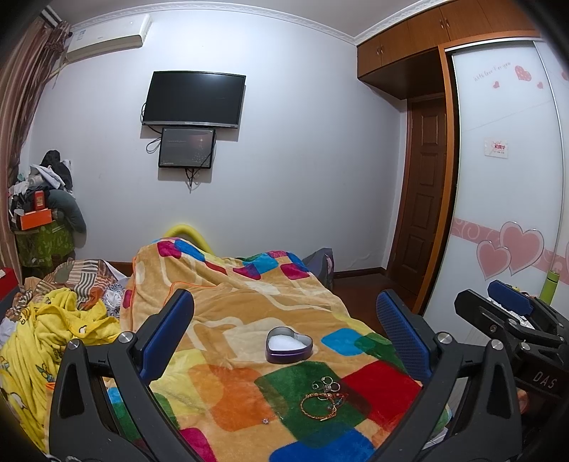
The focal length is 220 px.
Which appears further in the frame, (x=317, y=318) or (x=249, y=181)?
(x=249, y=181)

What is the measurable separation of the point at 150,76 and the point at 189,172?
89.1 cm

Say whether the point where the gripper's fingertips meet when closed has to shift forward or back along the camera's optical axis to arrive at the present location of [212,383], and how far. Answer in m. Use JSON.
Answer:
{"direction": "forward", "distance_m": 0.136}

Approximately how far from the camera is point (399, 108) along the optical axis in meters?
1.930

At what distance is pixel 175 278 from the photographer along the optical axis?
692 mm

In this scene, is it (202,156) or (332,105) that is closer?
(202,156)

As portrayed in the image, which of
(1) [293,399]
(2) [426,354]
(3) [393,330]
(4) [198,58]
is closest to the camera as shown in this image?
(2) [426,354]

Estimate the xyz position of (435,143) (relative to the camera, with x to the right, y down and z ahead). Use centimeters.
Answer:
(142.2, -81.3, 159.7)

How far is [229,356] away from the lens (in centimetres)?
38.0

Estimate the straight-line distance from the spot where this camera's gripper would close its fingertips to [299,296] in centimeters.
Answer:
72.4

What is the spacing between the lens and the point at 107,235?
130.8 cm

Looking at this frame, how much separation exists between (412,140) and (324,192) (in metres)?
1.168

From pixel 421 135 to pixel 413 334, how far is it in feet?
7.732

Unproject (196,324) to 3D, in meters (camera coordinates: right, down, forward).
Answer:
(-0.204, 0.221, 0.441)

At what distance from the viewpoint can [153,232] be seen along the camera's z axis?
1453 mm

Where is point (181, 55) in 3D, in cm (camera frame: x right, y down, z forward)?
(-81.6, -136.1, 116.3)

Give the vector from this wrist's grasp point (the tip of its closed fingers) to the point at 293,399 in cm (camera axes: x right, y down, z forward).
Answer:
(1.5, 24.9, 15.1)

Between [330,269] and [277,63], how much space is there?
70.09 inches

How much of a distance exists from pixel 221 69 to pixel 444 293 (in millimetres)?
2197

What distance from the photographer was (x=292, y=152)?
167.4cm

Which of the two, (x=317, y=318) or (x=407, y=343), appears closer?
(x=407, y=343)

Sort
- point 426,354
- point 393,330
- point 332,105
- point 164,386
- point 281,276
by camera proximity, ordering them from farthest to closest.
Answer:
point 332,105
point 281,276
point 164,386
point 393,330
point 426,354

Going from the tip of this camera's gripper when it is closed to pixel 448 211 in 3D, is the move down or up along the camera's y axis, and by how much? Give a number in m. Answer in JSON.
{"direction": "up", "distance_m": 0.133}

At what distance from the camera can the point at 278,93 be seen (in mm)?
1514

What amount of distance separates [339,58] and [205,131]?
4.773ft

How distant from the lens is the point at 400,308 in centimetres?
9.0

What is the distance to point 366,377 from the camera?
325mm
